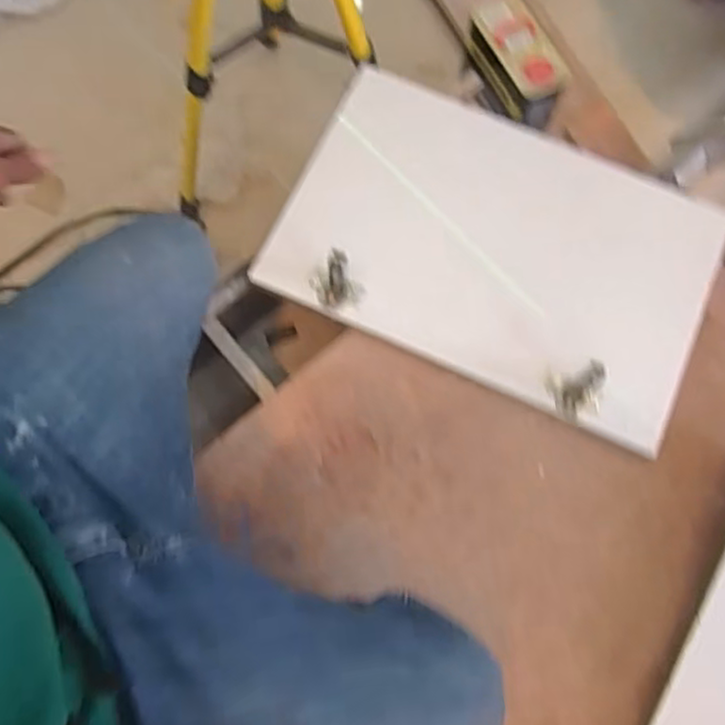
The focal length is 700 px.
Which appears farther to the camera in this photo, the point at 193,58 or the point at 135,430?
the point at 193,58

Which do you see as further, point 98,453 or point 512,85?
point 512,85

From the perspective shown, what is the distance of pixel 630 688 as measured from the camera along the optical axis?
0.697 meters

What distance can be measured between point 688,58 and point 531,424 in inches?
37.72

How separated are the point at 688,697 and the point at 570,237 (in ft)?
1.646

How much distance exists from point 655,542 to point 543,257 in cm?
33.8

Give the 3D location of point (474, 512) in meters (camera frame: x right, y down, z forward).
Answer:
(0.120, 0.162, 0.752)

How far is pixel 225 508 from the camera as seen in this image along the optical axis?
29.03 inches

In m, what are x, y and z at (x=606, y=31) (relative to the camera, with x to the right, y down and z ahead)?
(0.486, -0.657, 1.388)

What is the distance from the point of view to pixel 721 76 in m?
1.302

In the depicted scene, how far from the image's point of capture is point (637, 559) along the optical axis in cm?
72.4

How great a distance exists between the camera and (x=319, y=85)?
3.986 ft

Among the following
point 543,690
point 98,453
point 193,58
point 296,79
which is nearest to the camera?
point 98,453

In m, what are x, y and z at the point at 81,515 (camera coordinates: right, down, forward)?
(-0.171, 0.093, 0.430)

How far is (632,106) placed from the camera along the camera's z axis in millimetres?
1402

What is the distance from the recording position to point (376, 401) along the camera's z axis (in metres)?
0.782

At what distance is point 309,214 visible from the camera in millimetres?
833

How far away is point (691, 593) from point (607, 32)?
44.42 inches

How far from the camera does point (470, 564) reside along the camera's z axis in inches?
29.11

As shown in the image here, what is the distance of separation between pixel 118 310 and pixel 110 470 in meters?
0.137

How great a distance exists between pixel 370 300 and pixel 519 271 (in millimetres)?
179

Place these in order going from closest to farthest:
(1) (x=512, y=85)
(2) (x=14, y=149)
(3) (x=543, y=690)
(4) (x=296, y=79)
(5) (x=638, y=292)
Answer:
(2) (x=14, y=149) < (3) (x=543, y=690) < (5) (x=638, y=292) < (1) (x=512, y=85) < (4) (x=296, y=79)

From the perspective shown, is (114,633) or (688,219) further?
(688,219)
